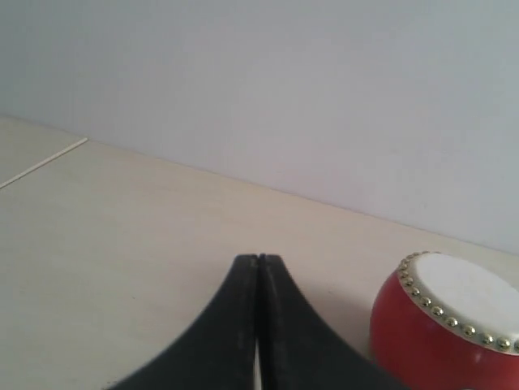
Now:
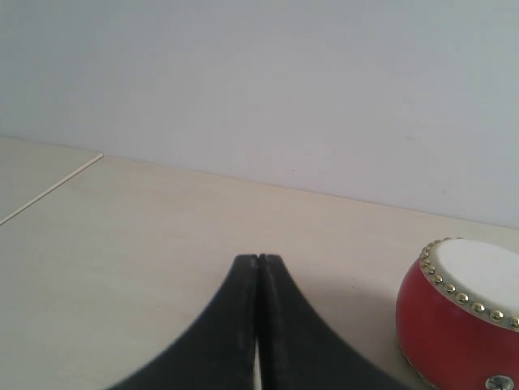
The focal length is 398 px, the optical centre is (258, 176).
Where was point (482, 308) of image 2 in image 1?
[456, 322]
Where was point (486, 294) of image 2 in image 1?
[459, 309]
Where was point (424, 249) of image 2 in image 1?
[403, 261]
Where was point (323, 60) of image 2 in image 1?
[318, 66]
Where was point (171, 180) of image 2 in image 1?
[155, 172]
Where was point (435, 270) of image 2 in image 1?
[412, 282]
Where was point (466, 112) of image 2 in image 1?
[452, 130]
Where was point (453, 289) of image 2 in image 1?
[429, 302]
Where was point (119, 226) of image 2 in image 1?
[99, 213]
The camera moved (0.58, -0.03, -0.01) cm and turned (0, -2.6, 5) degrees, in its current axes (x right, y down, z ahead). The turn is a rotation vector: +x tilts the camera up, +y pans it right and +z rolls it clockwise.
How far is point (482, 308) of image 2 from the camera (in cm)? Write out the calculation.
In image 1: (456, 322)
Lens distortion: small
With the camera's turn undone = (456, 322) rotated by (0, 2.6, -5) degrees = (491, 307)
Disparity in x = 491 - 482 = 9 px, too small to triangulate
Depth by eye: about 26.6 cm
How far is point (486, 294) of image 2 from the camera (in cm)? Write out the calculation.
In image 1: (459, 309)
Lens distortion: small
With the camera's turn undone = (459, 309) rotated by (0, 2.6, -5) degrees = (493, 293)
Disparity in x = 493 - 486 = 7 px, too small to triangulate
Depth by eye: about 27.6 cm
